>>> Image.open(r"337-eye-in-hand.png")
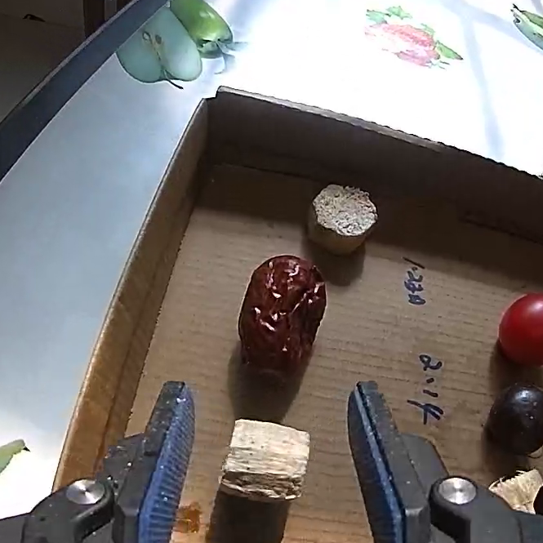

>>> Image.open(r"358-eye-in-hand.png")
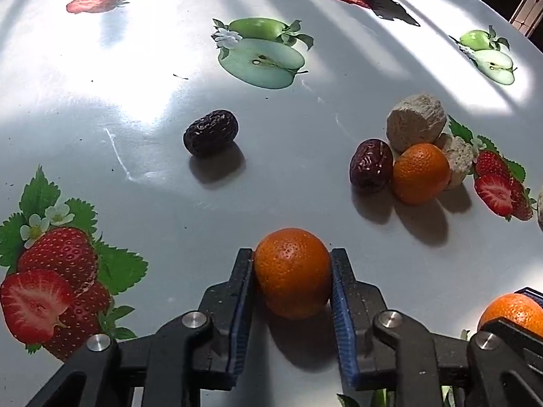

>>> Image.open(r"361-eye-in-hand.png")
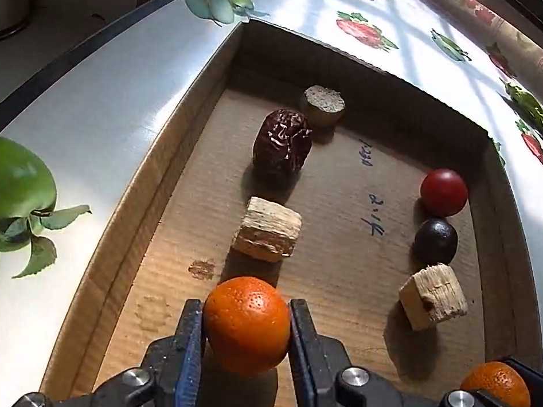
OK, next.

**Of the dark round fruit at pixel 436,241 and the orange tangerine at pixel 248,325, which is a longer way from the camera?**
the dark round fruit

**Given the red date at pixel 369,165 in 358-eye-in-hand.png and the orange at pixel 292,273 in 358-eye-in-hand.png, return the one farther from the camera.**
the red date

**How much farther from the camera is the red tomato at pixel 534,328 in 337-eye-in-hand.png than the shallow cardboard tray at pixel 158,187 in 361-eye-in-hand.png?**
31 mm

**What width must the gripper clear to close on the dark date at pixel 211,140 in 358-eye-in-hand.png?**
19 mm

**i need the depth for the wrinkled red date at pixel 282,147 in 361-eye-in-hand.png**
161 mm

